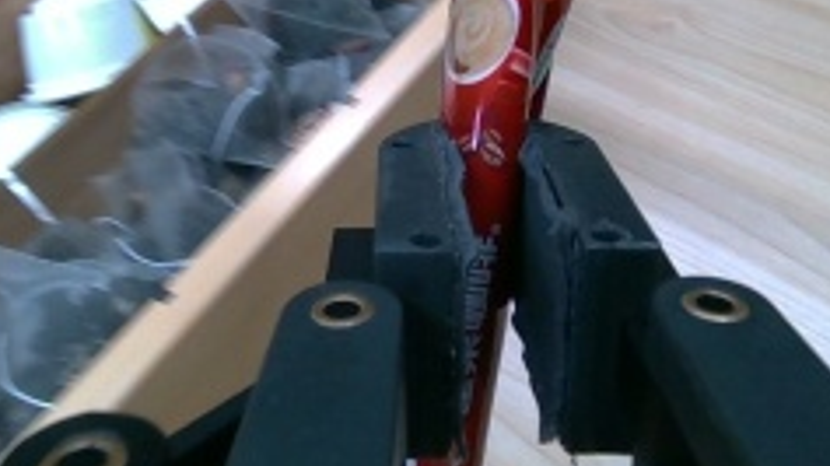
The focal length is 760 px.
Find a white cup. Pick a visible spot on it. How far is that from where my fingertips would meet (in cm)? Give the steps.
Where the fingertips would meet: at (475, 174), depth ≈ 11.2 cm
White cup: at (85, 29), depth ≈ 25.1 cm
Ahead = object depth - fingertip depth = 25.1 - 11.2 = 13.9 cm
Right of the fingertips ≈ -11.8 cm
Down from the fingertips ≈ -3.9 cm
Straight-line distance = sqrt(ahead^2 + right^2 + down^2) = sqrt(13.9^2 + (-11.8)^2 + (-3.9)^2) = 18.6 cm
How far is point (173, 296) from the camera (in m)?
0.177
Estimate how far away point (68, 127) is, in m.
0.218
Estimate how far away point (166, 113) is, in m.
0.225
